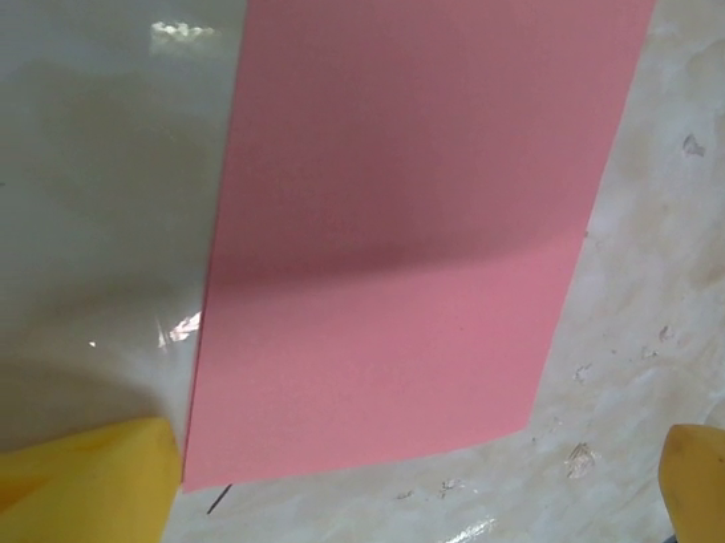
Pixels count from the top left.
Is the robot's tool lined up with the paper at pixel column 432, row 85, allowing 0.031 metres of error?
No

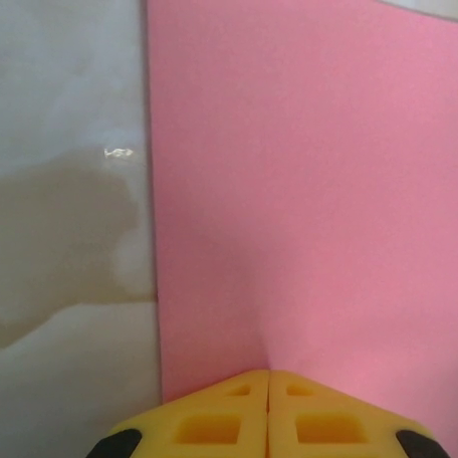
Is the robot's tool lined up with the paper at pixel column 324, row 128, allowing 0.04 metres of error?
No

